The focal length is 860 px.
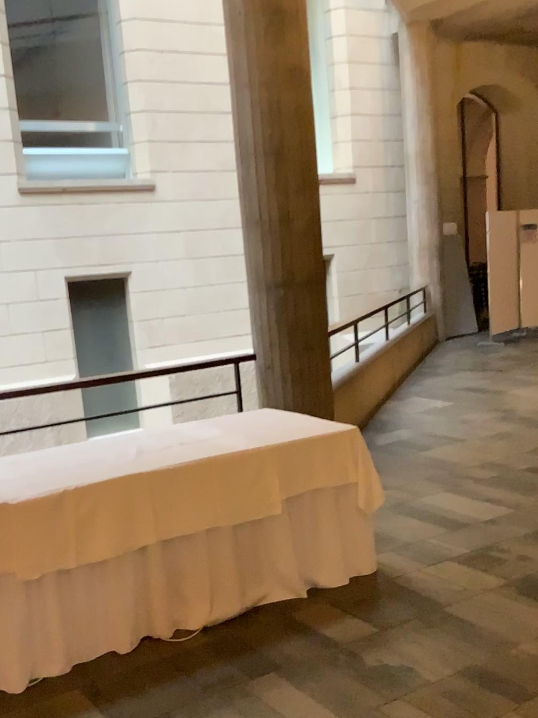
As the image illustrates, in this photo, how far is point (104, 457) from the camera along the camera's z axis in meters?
3.77

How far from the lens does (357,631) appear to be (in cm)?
352

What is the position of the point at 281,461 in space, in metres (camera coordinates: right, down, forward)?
(0.06, 0.47, 3.90)

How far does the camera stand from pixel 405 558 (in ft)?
14.0

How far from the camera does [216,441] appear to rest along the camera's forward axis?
4.00m

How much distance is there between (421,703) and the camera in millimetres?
2907

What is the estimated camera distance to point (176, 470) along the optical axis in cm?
362

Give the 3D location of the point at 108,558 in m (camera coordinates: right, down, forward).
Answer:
(-0.66, 0.81, 3.47)

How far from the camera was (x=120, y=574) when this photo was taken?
3505mm

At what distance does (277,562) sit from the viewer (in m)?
3.90

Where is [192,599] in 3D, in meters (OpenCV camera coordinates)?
(-0.33, 1.04, 3.68)

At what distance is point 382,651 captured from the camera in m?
3.32
